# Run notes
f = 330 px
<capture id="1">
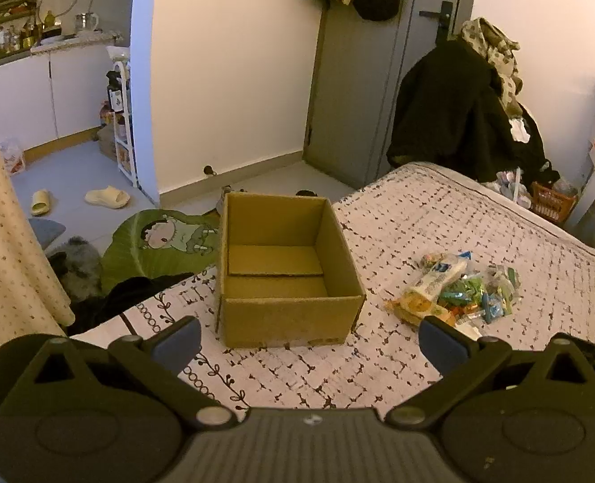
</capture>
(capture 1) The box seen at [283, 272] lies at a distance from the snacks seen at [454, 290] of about 0.25 m.
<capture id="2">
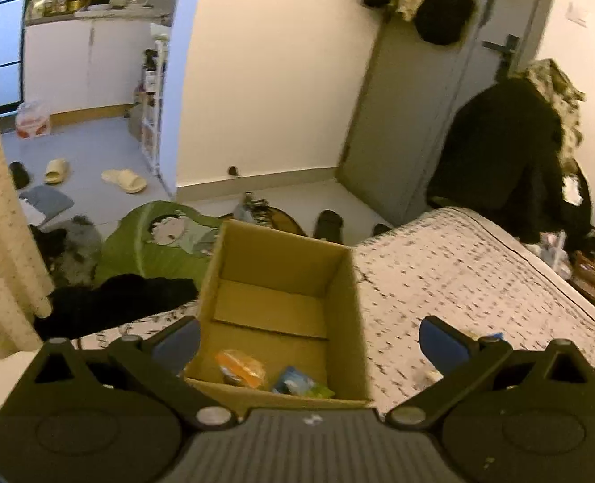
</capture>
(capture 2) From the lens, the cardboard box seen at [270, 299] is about 0.41 m away.
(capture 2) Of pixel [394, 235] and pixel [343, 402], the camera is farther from pixel [394, 235].
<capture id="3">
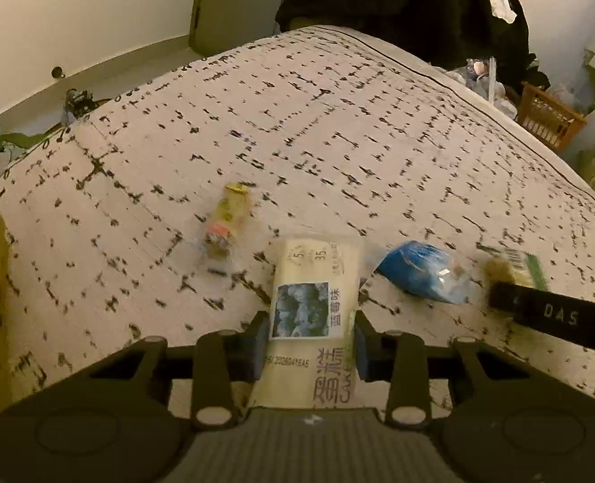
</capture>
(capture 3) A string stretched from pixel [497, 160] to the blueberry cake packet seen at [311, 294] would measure 0.29 m.
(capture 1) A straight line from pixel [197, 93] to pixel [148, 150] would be 0.31 m long.
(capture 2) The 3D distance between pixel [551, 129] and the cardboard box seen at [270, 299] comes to 0.72 m.
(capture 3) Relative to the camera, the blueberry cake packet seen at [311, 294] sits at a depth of 0.15 m.
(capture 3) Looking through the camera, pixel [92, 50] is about 0.87 m away.
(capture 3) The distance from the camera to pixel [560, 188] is 0.33 m.
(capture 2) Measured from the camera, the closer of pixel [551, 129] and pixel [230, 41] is pixel [551, 129].
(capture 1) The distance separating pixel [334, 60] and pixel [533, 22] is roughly 1.00 m.
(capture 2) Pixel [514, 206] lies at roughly 0.66 m from the camera.
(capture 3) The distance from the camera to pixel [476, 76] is 0.51 m.
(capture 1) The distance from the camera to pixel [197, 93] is 1.23 m.
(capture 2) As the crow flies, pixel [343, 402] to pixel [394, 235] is 0.40 m.
